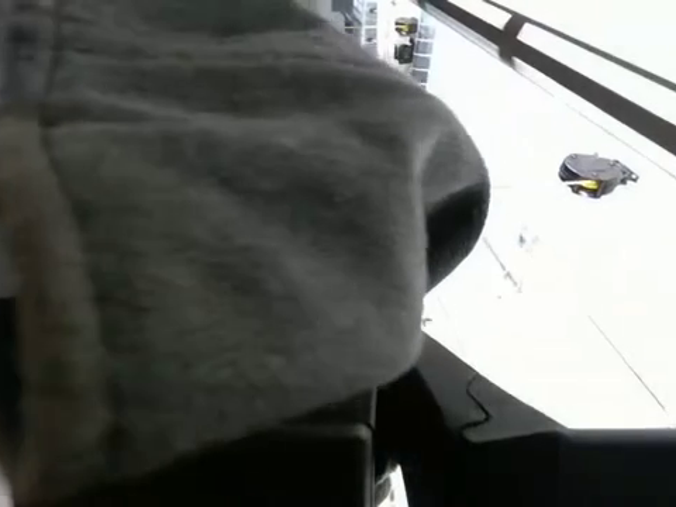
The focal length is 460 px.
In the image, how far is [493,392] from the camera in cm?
6.8

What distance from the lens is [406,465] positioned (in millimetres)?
82

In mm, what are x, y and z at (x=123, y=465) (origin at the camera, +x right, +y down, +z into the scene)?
(-17, 16, 35)

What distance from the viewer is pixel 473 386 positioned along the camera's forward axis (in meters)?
0.07

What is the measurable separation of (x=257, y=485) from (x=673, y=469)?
3.2 centimetres

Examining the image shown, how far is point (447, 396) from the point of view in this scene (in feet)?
0.22

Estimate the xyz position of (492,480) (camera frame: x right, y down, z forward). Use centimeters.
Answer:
(1.6, 2.4, 4.7)

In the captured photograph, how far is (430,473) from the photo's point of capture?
0.07 m

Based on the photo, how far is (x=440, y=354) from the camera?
0.270 ft

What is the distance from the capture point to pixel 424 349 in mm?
83

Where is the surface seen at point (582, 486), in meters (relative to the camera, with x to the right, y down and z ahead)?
(0.019, 0.018, 0.035)

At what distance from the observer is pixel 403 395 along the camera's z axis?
8.1cm

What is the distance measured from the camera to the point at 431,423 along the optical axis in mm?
66
